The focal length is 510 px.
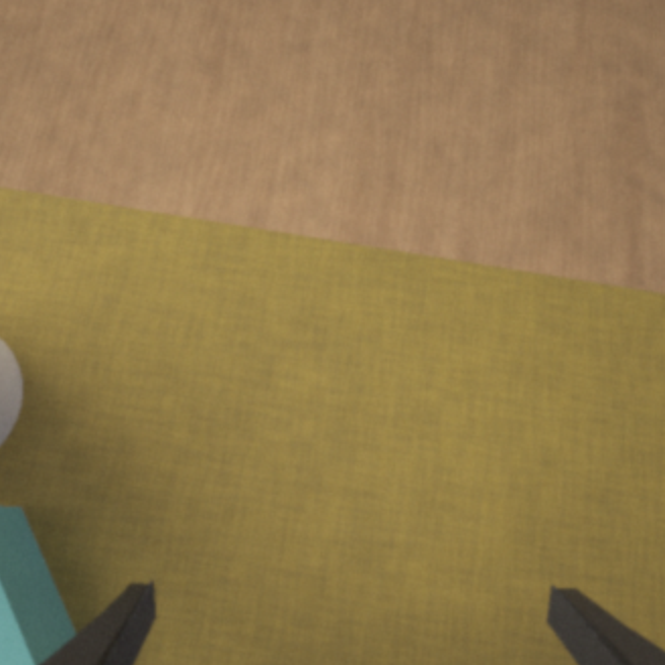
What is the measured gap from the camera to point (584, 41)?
59.12 inches

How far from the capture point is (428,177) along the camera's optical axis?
1.305m

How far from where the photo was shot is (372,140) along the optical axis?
4.351 feet

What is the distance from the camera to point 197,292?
0.501ft

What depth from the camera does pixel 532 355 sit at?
0.157 m

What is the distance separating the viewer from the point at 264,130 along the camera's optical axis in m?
1.306

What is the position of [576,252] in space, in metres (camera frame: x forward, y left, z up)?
(1.272, -0.562, 0.173)

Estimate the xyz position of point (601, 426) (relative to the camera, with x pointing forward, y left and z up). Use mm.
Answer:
(151, -77, -28)

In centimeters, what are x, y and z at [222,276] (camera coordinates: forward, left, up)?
(15.5, 3.4, 1.6)

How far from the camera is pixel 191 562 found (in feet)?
0.408

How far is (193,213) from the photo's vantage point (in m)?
1.205

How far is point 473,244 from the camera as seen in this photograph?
1251 millimetres
